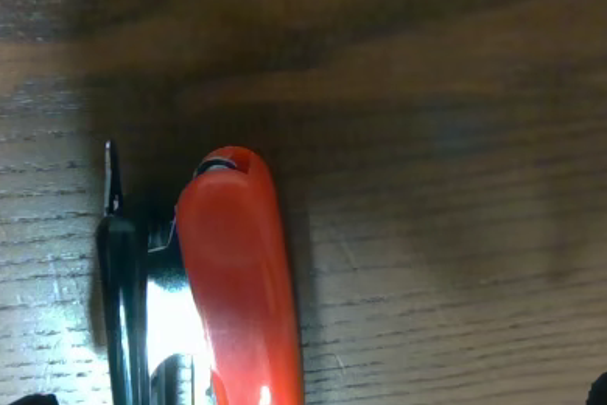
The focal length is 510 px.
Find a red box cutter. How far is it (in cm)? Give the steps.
Location: (201, 287)
Opposite edges: (108, 347), (296, 327)
Size in pixels = sqrt((296 - 108)^2 + (347 - 327)^2) = 189 px
Actual size ≈ 3.4 cm
Distance = focal length * actual size / size in pixels = 510 * 3.4 / 189 = 9.2 cm
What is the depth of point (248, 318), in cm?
8.6
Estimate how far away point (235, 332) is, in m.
0.087
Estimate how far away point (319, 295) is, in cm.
11.1
